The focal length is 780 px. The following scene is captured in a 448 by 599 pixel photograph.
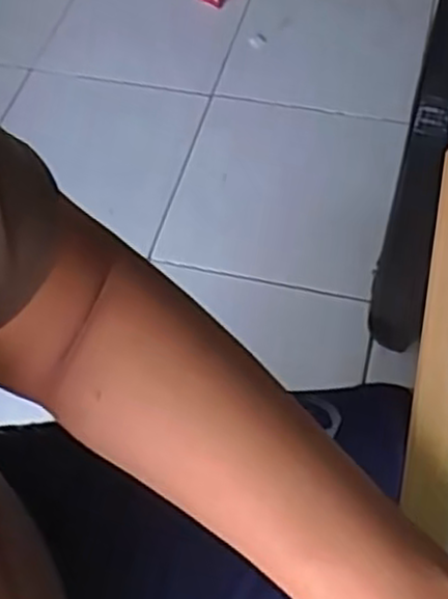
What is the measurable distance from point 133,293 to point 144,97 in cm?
129.8

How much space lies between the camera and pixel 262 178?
1.631 meters

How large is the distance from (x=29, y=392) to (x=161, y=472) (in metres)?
0.087

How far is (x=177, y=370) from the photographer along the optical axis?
0.391m

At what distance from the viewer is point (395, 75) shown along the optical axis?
161.6 centimetres

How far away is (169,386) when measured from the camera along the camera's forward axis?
1.272 feet

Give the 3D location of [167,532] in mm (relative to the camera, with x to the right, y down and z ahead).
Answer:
(-41, 167, 600)

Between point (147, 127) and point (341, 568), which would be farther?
point (147, 127)

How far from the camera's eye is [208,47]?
164.1cm

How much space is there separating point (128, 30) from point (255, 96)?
41.9cm

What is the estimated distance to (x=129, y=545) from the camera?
1.968ft

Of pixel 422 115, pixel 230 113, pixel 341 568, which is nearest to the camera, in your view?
pixel 341 568

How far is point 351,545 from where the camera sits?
1.132 ft

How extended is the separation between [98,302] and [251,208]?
126.1cm

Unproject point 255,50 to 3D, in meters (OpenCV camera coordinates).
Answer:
(0.067, -0.531, 1.613)

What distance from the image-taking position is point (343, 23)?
1708mm

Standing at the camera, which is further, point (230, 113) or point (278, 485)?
point (230, 113)

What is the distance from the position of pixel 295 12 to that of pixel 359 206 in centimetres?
48.5

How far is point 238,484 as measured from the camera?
36.5cm

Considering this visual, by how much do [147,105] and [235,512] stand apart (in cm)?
138.1

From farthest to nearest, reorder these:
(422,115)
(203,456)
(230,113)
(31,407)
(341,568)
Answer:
(230,113) → (422,115) → (31,407) → (203,456) → (341,568)

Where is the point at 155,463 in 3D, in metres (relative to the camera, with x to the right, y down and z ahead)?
(-0.033, 0.078, 0.394)

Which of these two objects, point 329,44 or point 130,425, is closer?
point 130,425
